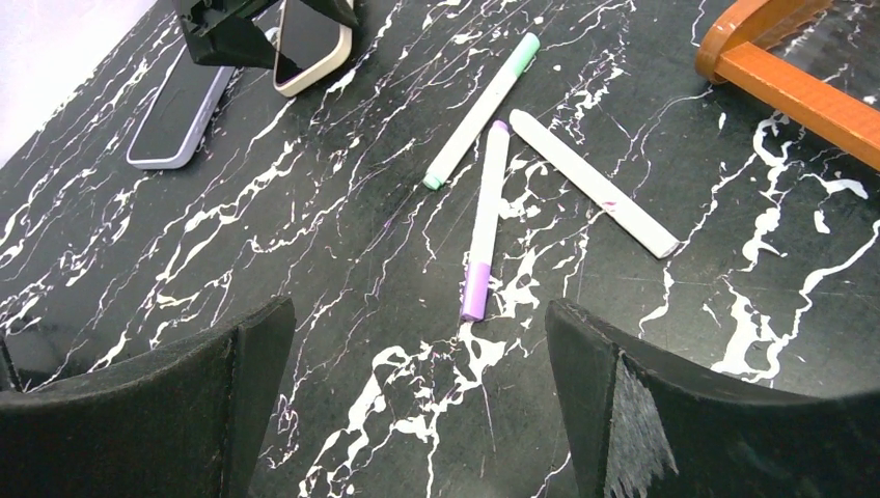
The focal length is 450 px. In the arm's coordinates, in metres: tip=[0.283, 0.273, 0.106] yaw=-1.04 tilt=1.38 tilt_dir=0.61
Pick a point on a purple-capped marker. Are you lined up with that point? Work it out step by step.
Purple-capped marker: at (474, 295)
Where the gripper would land, going straight down: (491, 367)
Offset right in the picture ≈ -0.003 m
Offset up in the picture ≈ 0.036 m
Picture right, in the arm's axes = (cos(yaw), sin(yaw)) = (cos(-1.04), sin(-1.04)) = (0.506, -0.862)
Picture up, in the arm's axes = (-sin(yaw), cos(yaw)) = (0.862, 0.506)
Move = offset right * picture right + offset up * picture up = -0.003 * (0.506, -0.862) + 0.036 * (0.862, 0.506) = (0.030, 0.021) m
Target = tip + move = (0.283, 0.273) + (0.030, 0.021) = (0.313, 0.294) m
Distance to move = sqrt(0.030^2 + 0.021^2) = 0.037 m
Lined up (within 0.02 m)? 0.037 >= 0.02, so no
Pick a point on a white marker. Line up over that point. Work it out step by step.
White marker: at (636, 222)
Where the gripper would land, going straight down: (491, 367)
Offset right in the picture ≈ 0.080 m
Offset up in the picture ≈ 0.061 m
Picture right, in the arm's axes = (cos(yaw), sin(yaw)) = (cos(-1.04), sin(-1.04)) = (0.506, -0.862)
Picture up, in the arm's axes = (-sin(yaw), cos(yaw)) = (0.862, 0.506)
Move = offset right * picture right + offset up * picture up = 0.080 * (0.506, -0.862) + 0.061 * (0.862, 0.506) = (0.093, -0.038) m
Target = tip + move = (0.283, 0.273) + (0.093, -0.038) = (0.376, 0.235) m
Distance to move = sqrt(0.093^2 + (-0.038)^2) = 0.100 m
Lined up to begin with (within 0.02 m)? 0.100 >= 0.02, so no
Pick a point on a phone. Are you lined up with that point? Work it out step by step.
Phone: at (312, 36)
Where the gripper would land, going straight down: (491, 367)
Offset right in the picture ≈ -0.121 m
Offset up in the picture ≈ 0.270 m
Picture right, in the arm's axes = (cos(yaw), sin(yaw)) = (cos(-1.04), sin(-1.04)) = (0.506, -0.862)
Picture up, in the arm's axes = (-sin(yaw), cos(yaw)) = (0.862, 0.506)
Move = offset right * picture right + offset up * picture up = -0.121 * (0.506, -0.862) + 0.270 * (0.862, 0.506) = (0.172, 0.241) m
Target = tip + move = (0.283, 0.273) + (0.172, 0.241) = (0.455, 0.514) m
Distance to move = sqrt(0.172^2 + 0.241^2) = 0.296 m
Lined up (within 0.02 m)? 0.296 >= 0.02, so no
